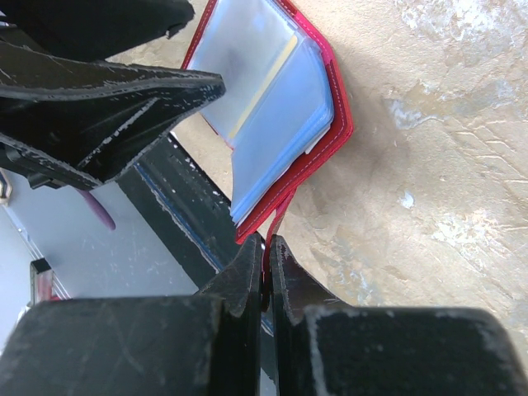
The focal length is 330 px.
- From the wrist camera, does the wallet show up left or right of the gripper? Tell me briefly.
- From what I can see, right.
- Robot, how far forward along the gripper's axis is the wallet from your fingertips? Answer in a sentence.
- I'd say 4.1 in.
